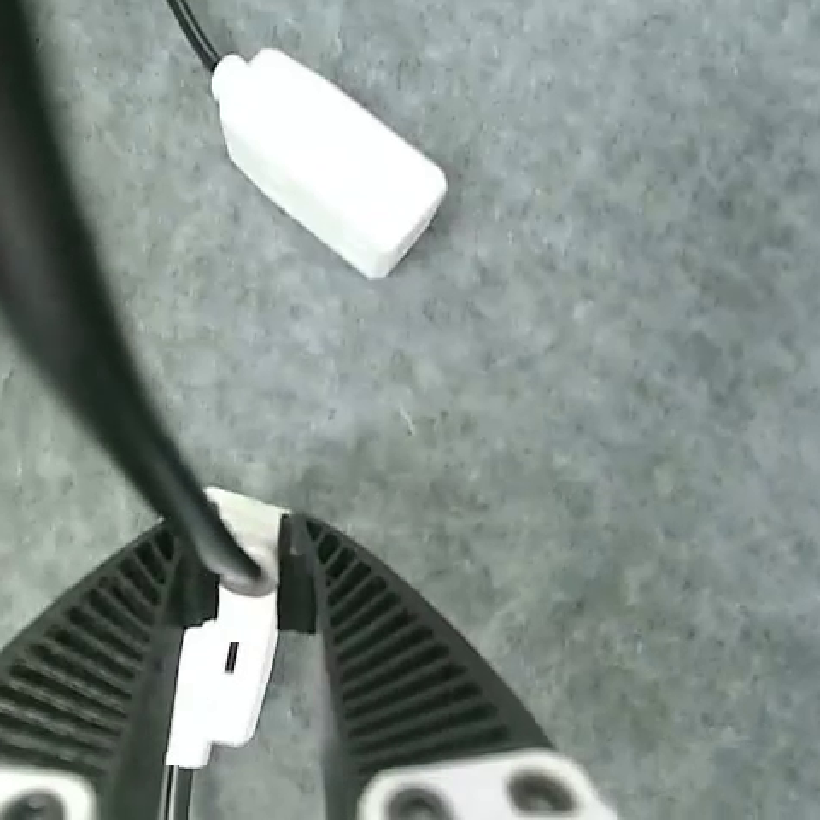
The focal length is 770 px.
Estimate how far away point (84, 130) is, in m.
0.187
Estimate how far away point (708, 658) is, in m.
0.183
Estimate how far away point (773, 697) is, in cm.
18.3
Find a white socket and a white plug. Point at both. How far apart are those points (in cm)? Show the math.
White socket: at (332, 158), depth ≈ 15.9 cm
White plug: at (226, 667), depth ≈ 16.3 cm
Offset in the image plane ≈ 10.9 cm
Depth offset = 16.3 - 15.9 = 0.4 cm
Distance = √(offset in the image plane² + depth offset²) = √(10.9² + 0.4²) = 10.9 cm
